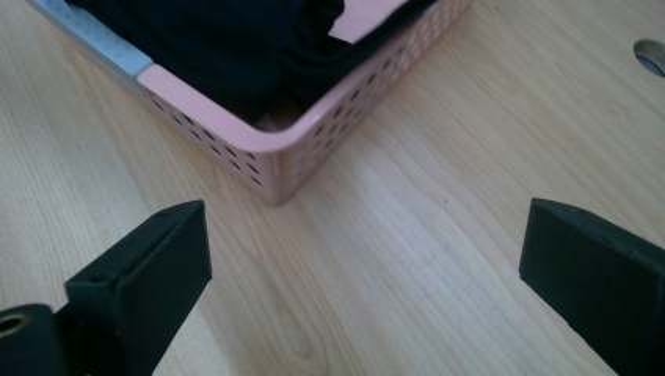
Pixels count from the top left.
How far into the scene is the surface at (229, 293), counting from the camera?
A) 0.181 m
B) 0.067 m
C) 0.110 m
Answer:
A
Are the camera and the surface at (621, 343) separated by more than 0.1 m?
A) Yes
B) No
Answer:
B
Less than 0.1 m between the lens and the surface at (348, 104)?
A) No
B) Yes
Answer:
A
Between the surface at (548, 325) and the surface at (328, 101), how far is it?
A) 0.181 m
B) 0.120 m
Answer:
A
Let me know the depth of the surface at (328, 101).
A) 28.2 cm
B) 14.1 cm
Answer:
B
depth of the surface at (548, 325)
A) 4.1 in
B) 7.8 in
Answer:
B
